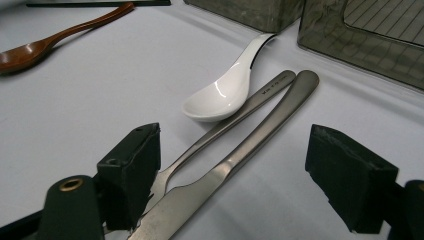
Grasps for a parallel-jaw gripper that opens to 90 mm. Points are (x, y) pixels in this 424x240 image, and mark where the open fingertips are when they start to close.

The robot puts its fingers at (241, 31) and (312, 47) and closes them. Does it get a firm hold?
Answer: No

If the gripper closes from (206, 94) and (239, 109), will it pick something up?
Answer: No

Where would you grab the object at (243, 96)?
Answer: [[220, 67], [268, 88]]

